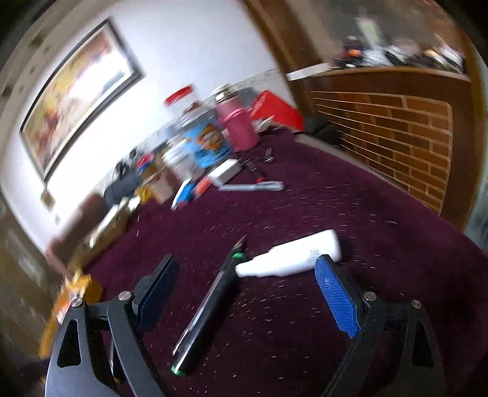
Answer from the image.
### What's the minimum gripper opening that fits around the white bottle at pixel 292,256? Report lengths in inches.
To fit around the white bottle at pixel 292,256, the fingers should spread 1.1 inches.

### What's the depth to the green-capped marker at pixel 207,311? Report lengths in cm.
The camera sees the green-capped marker at pixel 207,311 at a depth of 15.8 centimeters.

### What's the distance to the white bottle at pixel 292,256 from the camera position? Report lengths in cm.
The white bottle at pixel 292,256 has a depth from the camera of 15.0 centimeters.

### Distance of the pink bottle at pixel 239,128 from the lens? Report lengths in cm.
The range from the camera to the pink bottle at pixel 239,128 is 43.3 centimeters.

